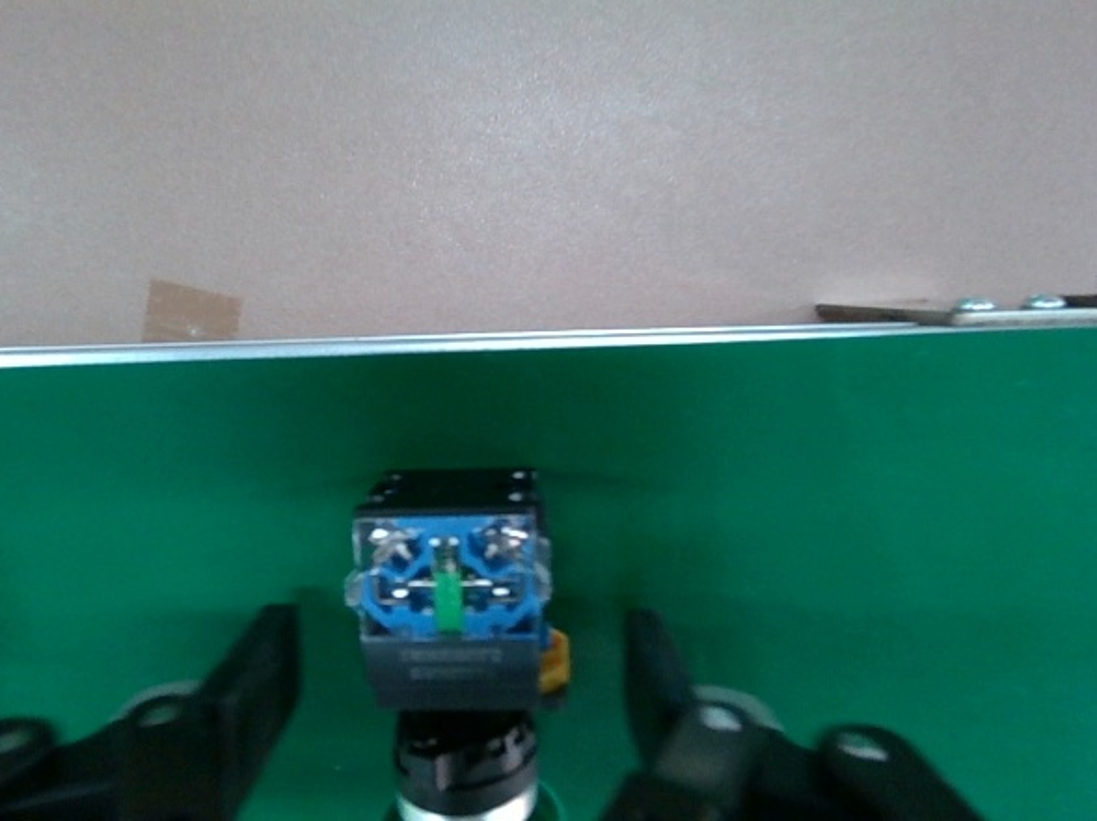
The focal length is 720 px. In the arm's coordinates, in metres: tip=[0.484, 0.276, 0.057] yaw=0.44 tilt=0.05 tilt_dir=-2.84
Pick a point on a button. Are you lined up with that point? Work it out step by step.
Button: at (447, 607)
Going straight down, the gripper lands at: (465, 639)
Gap right in the picture ~ 0.002 m
Gap up in the picture ~ 0.023 m
Picture right, in the arm's axes = (cos(yaw), sin(yaw)) = (cos(0.44), sin(0.44)) = (0.905, 0.426)
Picture up, in the arm's axes = (-sin(yaw), cos(yaw)) = (-0.426, 0.905)
Move = gap right * picture right + gap up * picture up = 0.002 * (0.905, 0.426) + 0.023 * (-0.426, 0.905) = (-0.008, 0.022) m
New position = tip + move = (0.484, 0.276) + (-0.008, 0.022) = (0.476, 0.298) m
Distance to move = sqrt((-0.008)**2 + 0.022**2) = 0.023 m
Lined up (within 0.02 m)? 0.023 >= 0.02, so no
